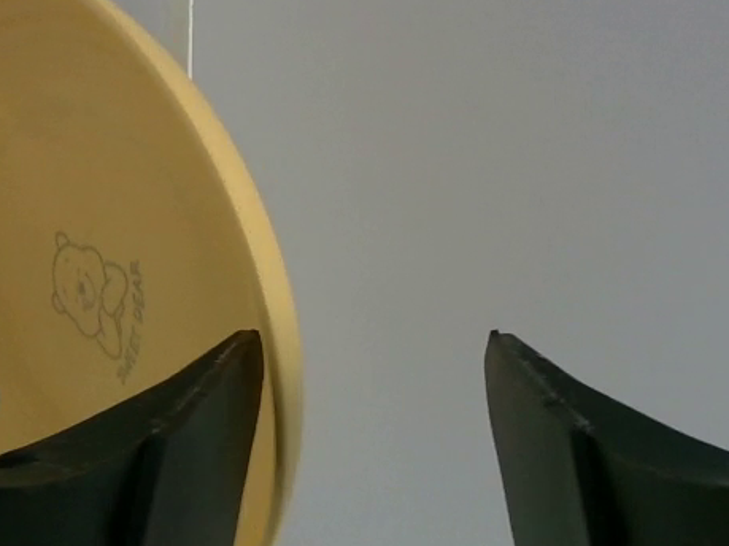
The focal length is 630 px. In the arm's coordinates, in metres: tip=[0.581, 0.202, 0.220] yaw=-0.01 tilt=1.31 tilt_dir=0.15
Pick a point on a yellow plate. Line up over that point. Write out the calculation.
Yellow plate: at (59, 242)
Where the gripper would land: (220, 313)
Error right in the picture ≈ 0.016 m (measured parallel to the ground, though from here the point appears left of the landing spot)
Error up in the picture ≈ -0.001 m
Picture right, in the arm's axes = (cos(yaw), sin(yaw)) = (cos(-0.01), sin(-0.01)) = (1.000, -0.010)
Picture up, in the arm's axes = (-sin(yaw), cos(yaw)) = (0.010, 1.000)
Move = error right · picture right + error up · picture up = 0.016 · (1.000, -0.010) + (-0.001) · (0.010, 1.000) = (0.016, -0.001) m
New position = tip + move = (0.581, 0.202) + (0.016, -0.001) = (0.597, 0.201) m
Length of the move = √(0.016² + (-0.001)²) = 0.016 m
Lined up before moving (within 0.02 m)? 0.016 < 0.02, so yes
